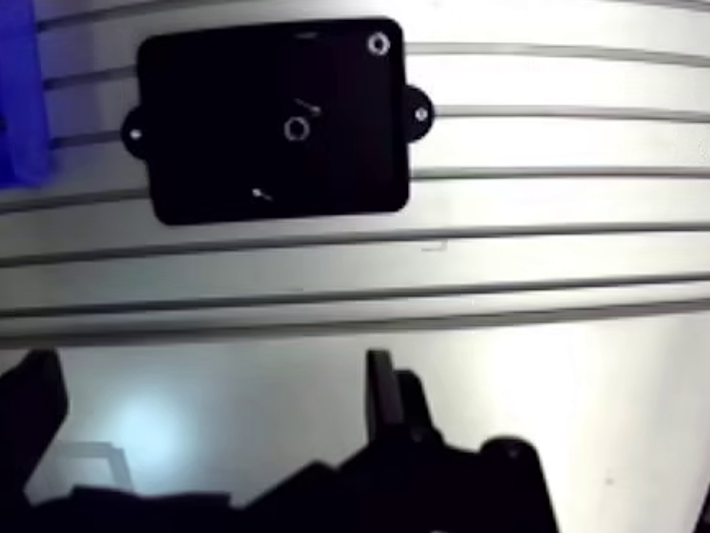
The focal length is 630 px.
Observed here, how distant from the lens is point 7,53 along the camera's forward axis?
39.0cm

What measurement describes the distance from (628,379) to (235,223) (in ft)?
1.28

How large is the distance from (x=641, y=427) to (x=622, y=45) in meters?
0.37

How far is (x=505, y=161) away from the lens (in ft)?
1.62

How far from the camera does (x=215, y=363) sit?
1.754ft

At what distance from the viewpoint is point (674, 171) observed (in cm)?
50.6

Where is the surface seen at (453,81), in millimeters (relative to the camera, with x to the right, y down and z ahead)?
(77, -144, 472)

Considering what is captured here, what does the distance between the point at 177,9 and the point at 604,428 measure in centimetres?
53.8

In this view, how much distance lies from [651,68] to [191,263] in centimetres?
42.3

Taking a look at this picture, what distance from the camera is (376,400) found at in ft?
0.46

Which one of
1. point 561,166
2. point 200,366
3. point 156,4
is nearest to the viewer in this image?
point 156,4

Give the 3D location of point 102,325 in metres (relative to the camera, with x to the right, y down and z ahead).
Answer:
(-0.225, 0.052, 0.528)

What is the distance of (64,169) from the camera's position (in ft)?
1.58

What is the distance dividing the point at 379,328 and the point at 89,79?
32.0cm

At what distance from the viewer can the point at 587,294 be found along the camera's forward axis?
537 millimetres

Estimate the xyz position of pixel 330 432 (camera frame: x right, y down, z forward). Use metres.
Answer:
(-0.022, 0.152, 0.563)

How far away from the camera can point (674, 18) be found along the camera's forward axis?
0.46m

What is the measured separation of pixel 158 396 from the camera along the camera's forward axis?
543 millimetres

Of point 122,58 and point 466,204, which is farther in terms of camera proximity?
point 466,204

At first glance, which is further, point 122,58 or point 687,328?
point 687,328

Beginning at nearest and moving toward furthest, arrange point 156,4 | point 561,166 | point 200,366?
point 156,4 → point 561,166 → point 200,366

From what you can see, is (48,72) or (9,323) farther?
(9,323)

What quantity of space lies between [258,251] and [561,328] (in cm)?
27.2
